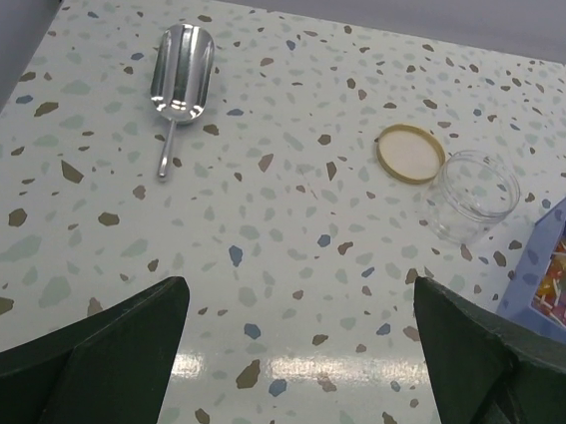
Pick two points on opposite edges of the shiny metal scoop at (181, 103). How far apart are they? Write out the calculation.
Real size ≈ 5.5 cm
Edges: (150, 97), (204, 108)
Apparent size = √((204 − 150)² + (108 − 97)²) = 55 px
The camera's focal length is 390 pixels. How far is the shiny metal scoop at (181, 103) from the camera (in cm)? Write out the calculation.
Distance from the camera = focal length × real size ÷ apparent size = 390 × 5.5 ÷ 55 = 39.0 cm
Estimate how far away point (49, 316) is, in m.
0.312
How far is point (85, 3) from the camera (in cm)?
50.3
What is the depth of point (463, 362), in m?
0.099
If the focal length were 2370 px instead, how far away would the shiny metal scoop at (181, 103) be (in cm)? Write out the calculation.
Distance from the camera = focal length × real size ÷ apparent size = 2370 × 5.5 ÷ 55 = 237.0 cm
